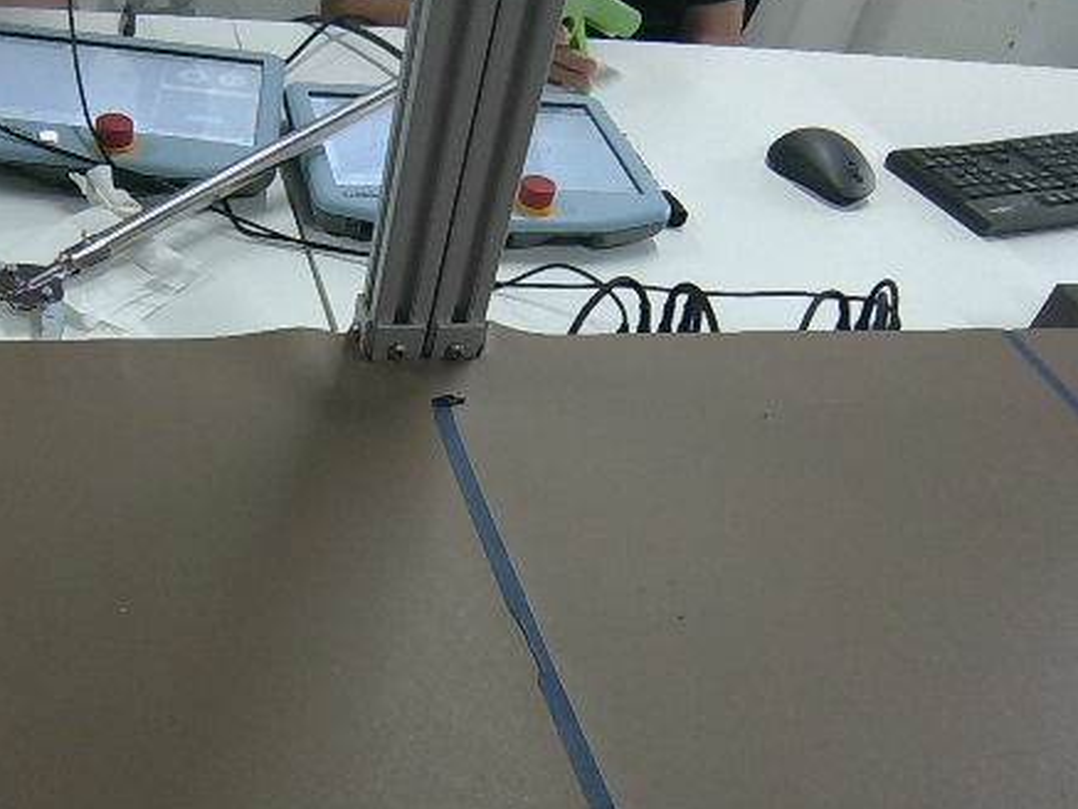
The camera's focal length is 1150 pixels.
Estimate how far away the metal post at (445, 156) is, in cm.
55.3
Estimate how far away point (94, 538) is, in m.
0.498
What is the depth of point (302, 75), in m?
1.066
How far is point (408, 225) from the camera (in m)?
0.552
